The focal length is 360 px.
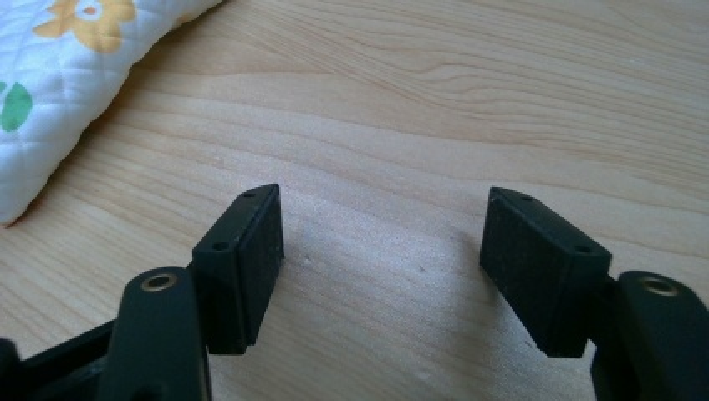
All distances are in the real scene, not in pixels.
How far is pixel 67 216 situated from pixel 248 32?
0.098 meters

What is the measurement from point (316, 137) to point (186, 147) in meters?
0.045

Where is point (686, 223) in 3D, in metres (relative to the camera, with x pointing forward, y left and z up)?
(0.112, -0.104, -0.007)

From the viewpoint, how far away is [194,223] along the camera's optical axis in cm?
11.2

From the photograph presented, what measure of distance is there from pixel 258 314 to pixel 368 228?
0.153 ft

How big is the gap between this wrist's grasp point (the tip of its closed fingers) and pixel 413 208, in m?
0.011

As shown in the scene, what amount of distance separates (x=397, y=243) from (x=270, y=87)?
0.078 m

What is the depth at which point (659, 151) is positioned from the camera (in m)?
0.126

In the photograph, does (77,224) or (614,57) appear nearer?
(77,224)

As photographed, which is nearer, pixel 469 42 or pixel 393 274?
pixel 393 274

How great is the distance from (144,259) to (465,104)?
0.393ft

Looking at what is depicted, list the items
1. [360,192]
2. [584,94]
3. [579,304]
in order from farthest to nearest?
[584,94]
[360,192]
[579,304]

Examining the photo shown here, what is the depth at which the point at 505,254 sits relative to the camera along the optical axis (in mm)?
82

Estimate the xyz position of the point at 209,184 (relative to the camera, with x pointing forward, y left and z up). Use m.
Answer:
(0.119, 0.047, 0.005)

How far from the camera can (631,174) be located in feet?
0.397

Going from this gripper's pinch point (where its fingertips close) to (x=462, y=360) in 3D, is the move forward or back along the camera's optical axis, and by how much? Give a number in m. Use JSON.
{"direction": "back", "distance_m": 0.018}

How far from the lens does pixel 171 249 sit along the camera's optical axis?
0.354 feet

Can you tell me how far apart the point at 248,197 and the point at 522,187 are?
3.40 inches

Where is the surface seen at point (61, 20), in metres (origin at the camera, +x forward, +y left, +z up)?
(0.114, 0.093, 0.057)

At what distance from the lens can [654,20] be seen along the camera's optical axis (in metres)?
0.159

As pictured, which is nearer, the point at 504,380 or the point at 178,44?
the point at 504,380

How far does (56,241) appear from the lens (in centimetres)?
10.9

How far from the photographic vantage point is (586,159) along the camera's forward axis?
124 mm

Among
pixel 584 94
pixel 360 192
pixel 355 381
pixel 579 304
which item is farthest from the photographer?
pixel 584 94

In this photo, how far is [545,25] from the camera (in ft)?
0.518

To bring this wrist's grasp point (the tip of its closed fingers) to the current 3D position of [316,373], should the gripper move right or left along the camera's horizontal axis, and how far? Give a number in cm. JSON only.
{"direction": "left", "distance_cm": 1.8}

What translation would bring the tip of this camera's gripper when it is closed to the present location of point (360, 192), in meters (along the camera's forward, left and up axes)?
(0.005, 0.007, 0.009)
